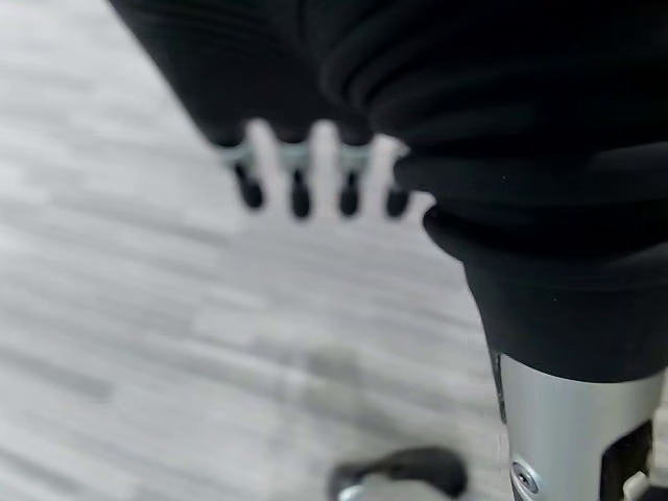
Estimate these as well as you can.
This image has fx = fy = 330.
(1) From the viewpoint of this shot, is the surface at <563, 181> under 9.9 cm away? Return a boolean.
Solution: true
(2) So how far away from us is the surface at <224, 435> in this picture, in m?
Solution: 0.473
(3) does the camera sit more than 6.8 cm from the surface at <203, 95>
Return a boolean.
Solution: true
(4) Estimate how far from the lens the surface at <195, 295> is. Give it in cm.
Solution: 53.9
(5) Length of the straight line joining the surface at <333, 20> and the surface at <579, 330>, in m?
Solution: 0.096
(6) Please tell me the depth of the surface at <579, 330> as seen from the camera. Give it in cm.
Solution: 8.6
